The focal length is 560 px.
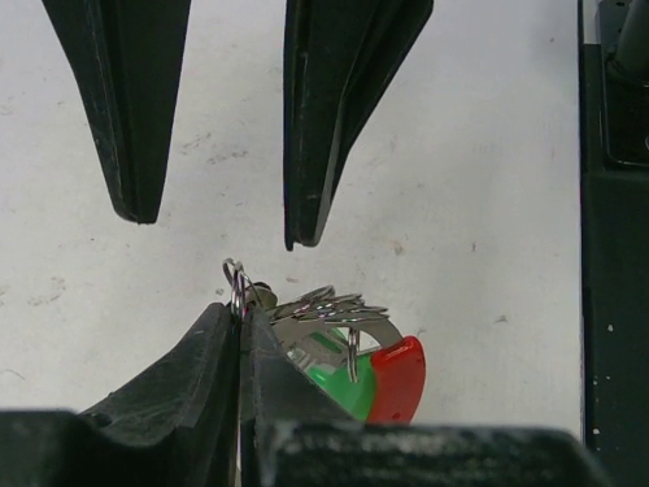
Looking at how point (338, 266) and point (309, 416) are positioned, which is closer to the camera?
point (309, 416)

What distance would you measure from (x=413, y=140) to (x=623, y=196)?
0.435ft

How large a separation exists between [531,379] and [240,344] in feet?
0.648

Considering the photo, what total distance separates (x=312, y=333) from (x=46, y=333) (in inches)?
8.82

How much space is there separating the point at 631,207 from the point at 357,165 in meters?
0.165

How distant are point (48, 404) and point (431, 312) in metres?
0.214

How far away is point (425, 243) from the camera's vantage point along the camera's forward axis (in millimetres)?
343

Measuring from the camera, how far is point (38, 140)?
441mm

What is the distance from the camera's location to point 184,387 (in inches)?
3.42

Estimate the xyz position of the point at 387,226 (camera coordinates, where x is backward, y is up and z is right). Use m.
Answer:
(-0.353, 0.010, 0.038)

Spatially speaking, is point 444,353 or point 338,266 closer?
point 444,353

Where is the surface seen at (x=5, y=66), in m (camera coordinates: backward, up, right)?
(-0.524, 0.176, -0.316)

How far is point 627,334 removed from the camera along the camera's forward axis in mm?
297

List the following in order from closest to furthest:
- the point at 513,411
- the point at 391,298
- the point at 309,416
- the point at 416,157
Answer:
the point at 309,416
the point at 513,411
the point at 391,298
the point at 416,157

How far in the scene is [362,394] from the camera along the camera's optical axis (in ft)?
0.587

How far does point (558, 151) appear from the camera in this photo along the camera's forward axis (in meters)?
0.386

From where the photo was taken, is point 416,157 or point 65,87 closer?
point 416,157

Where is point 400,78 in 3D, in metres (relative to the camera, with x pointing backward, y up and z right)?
(-0.452, 0.129, 0.058)

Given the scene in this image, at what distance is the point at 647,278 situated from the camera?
0.317 m

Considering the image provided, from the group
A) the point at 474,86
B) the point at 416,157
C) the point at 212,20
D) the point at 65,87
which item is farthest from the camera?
the point at 212,20

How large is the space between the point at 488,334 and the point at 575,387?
46 mm

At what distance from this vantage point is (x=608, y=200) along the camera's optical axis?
0.355 metres

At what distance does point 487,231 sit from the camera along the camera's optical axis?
13.62 inches
